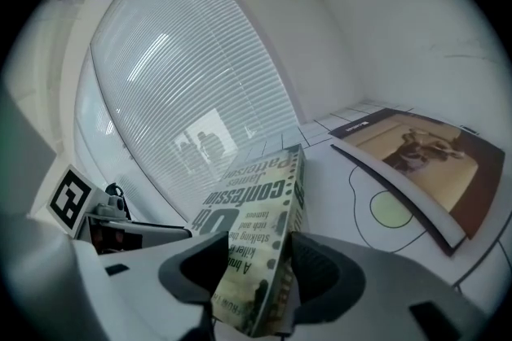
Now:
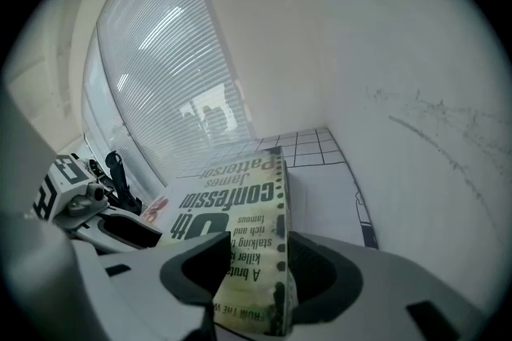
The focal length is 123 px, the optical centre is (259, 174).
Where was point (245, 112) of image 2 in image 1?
[292, 95]
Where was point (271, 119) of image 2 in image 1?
[320, 98]
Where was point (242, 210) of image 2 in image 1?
moved
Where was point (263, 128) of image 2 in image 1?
[312, 109]
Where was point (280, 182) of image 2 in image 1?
moved
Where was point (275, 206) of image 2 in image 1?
moved
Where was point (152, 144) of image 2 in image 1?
[162, 163]
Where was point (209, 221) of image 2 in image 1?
moved
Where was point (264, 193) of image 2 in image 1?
moved
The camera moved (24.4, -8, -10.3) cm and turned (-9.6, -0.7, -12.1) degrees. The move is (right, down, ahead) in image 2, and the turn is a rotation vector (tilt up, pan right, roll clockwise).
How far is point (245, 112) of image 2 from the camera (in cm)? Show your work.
In image 1: (292, 95)
Lens distortion: too large to triangulate
Depth ≈ 44.9 cm
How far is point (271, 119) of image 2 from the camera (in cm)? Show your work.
In image 1: (320, 98)
Lens distortion: too large to triangulate
Depth ≈ 43.8 cm
